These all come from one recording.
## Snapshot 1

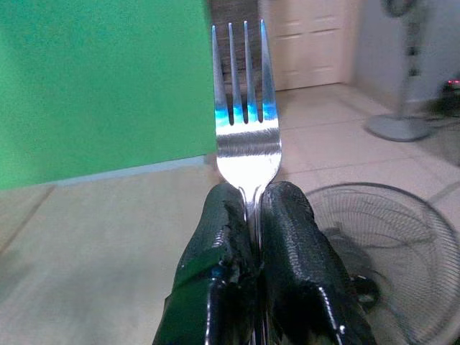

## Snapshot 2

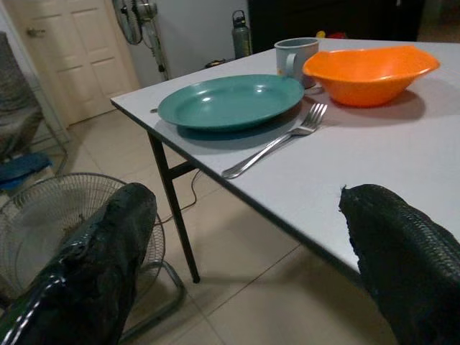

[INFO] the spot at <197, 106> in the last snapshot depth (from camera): 50.7cm
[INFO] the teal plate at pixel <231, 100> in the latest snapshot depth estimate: 51.6cm
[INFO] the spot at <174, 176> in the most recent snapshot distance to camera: 77.6cm
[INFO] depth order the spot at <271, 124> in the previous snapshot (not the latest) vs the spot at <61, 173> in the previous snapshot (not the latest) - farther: The spot at <61, 173> in the previous snapshot (not the latest)
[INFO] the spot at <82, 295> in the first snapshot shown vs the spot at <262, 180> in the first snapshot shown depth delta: 16.3cm
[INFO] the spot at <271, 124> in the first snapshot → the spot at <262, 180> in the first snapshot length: 2.4cm
